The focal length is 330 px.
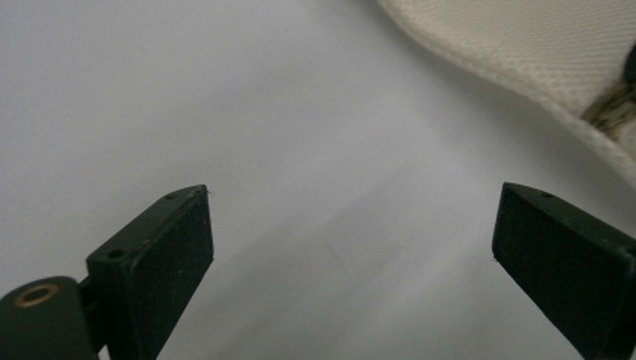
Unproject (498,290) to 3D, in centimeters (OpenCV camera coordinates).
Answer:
(7.0, 4.2, 12.5)

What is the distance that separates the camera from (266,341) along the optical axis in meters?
0.116

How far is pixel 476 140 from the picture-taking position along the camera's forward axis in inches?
5.96

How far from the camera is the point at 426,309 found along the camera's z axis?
0.398 feet

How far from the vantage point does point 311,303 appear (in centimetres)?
12.2

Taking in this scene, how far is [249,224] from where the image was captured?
0.133 metres

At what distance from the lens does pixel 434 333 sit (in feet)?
0.387

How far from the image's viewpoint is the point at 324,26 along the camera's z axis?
17.8 centimetres

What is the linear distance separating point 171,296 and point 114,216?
0.082 meters

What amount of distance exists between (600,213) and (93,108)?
0.765 feet

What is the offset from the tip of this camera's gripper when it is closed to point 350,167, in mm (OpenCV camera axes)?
(5, -13, 31)

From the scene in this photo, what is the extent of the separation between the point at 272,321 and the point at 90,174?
101 millimetres

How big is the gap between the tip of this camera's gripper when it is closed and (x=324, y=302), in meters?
0.040

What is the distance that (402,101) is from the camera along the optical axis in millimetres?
159

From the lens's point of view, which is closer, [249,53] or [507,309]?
[507,309]

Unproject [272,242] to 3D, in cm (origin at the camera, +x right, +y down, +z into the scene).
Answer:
(-1.8, 2.5, 13.0)

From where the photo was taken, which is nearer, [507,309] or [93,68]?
[507,309]

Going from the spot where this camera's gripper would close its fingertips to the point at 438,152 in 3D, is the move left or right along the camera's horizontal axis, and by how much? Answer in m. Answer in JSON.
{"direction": "right", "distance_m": 0.045}

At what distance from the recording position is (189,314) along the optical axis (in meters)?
0.119

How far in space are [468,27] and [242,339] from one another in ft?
0.602

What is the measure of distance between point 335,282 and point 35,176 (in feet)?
0.447

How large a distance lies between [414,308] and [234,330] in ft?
0.219

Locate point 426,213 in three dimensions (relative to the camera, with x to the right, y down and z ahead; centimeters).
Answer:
(4.5, 1.4, 13.6)

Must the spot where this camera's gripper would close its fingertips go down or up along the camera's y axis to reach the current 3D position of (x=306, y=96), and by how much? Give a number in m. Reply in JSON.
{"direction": "up", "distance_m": 0.048}

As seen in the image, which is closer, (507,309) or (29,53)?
(507,309)
